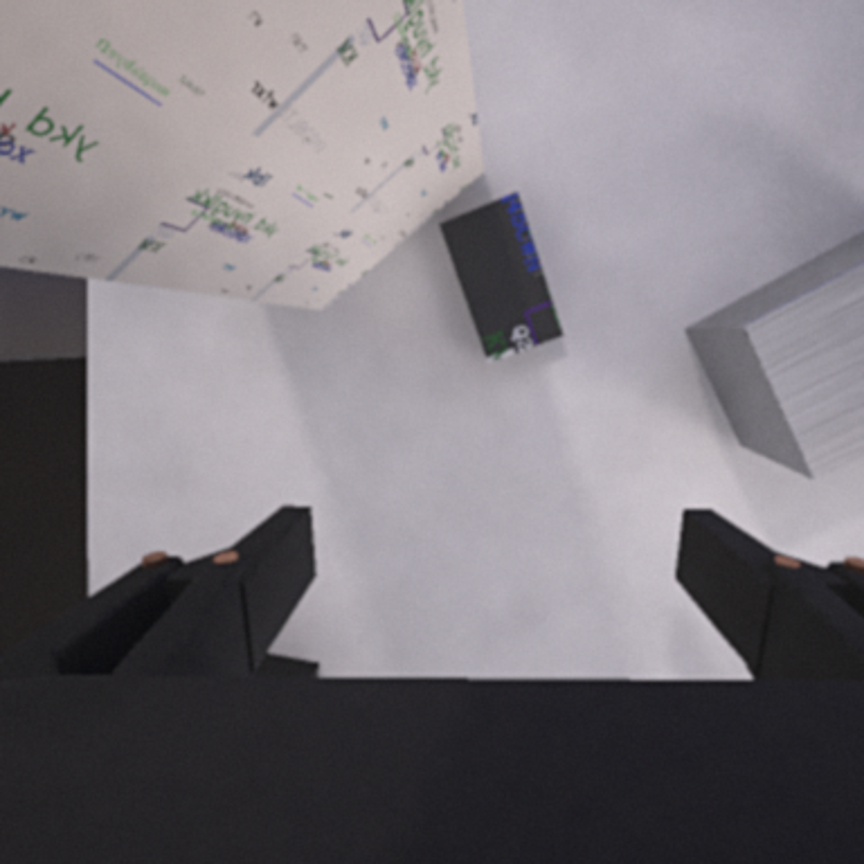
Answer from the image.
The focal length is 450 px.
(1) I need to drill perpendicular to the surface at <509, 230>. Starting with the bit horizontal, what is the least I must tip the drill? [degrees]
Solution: 90 degrees
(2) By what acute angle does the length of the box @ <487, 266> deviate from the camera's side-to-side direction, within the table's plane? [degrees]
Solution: 69 degrees
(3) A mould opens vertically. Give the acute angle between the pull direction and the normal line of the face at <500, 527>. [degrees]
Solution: 0 degrees
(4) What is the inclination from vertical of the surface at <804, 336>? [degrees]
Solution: 90 degrees
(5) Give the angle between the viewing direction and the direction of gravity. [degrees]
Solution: 15 degrees
